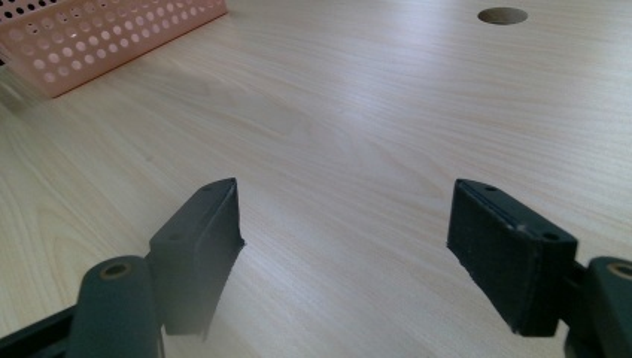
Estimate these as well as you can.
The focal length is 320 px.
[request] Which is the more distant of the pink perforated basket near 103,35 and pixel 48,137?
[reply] The pink perforated basket near 103,35.
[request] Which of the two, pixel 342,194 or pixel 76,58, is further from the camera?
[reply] Pixel 76,58.
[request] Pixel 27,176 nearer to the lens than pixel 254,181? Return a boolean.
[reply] False
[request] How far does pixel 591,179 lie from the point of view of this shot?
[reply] 18.9 centimetres.
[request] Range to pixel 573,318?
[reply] 6.4 centimetres.
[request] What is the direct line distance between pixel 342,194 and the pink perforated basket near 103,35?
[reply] 36.1 centimetres.
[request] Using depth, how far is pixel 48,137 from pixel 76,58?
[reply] 11.3 centimetres.
